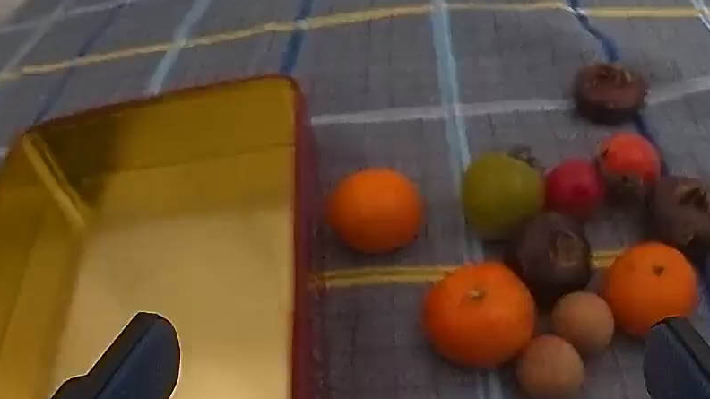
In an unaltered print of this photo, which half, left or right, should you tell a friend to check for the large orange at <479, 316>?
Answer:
Right
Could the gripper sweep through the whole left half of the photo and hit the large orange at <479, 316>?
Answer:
No
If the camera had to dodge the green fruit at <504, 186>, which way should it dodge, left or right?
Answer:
Left
